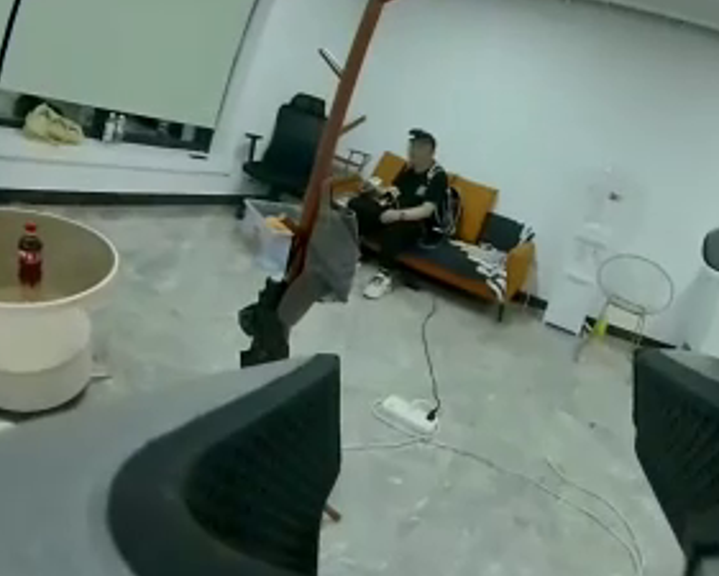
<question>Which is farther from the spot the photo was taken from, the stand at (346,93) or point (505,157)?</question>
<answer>point (505,157)</answer>
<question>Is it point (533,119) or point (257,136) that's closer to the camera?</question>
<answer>point (533,119)</answer>
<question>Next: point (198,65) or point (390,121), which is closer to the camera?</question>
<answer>point (198,65)</answer>
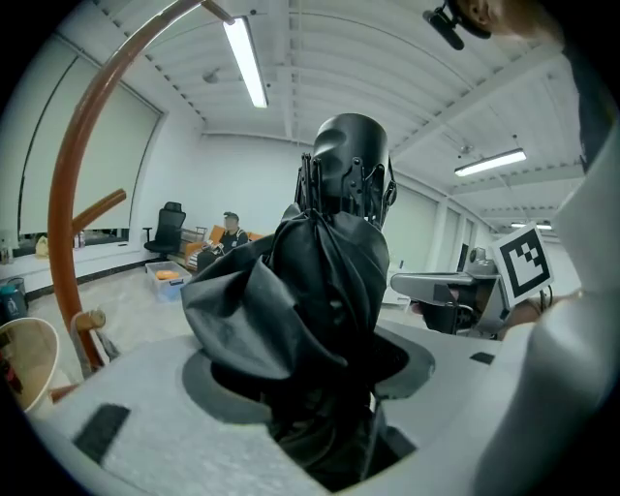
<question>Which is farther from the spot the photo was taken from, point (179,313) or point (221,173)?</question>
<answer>point (221,173)</answer>
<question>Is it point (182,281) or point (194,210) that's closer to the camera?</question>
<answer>point (182,281)</answer>
